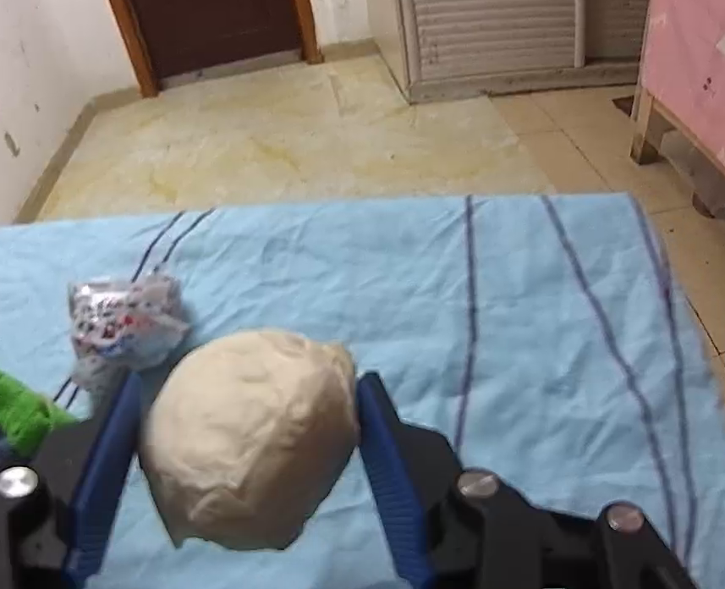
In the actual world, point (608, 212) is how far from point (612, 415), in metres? Close to 0.12 m.
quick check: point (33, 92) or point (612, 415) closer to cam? The nearer one is point (612, 415).
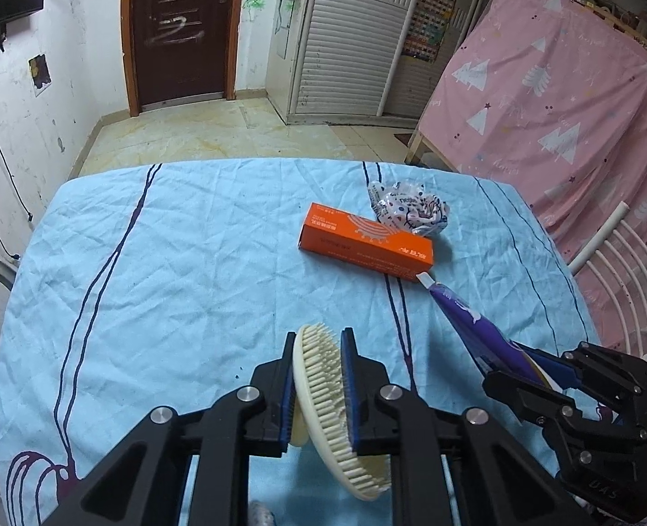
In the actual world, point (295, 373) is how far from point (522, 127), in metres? Close to 1.52 m.
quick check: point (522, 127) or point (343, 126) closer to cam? The nearer one is point (522, 127).
